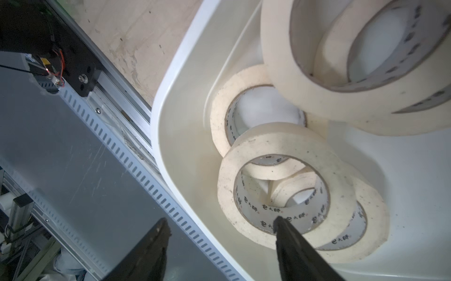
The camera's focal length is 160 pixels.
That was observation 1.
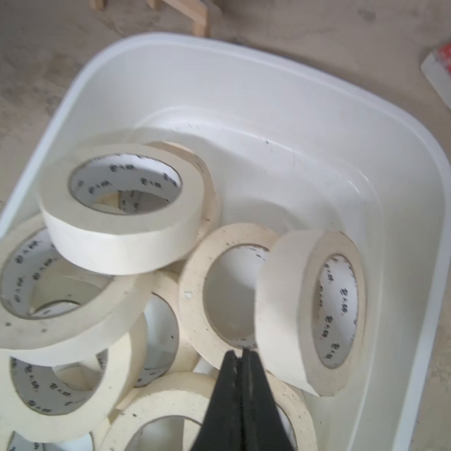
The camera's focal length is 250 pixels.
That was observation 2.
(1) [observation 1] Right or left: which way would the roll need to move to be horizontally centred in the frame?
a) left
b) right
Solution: a
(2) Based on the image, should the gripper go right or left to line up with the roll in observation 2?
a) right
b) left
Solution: b
